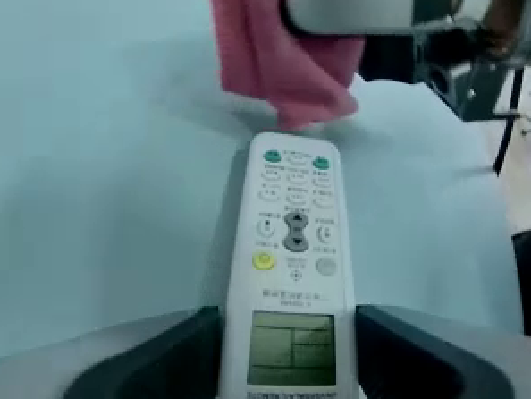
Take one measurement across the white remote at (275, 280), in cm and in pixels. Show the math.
Real span ≈ 4.5 cm
Edges: (231, 280), (351, 280)
Span in the image = 351 − 231 = 120 px
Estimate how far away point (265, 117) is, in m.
0.175
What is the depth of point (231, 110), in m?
0.170
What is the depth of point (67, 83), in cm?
14.0
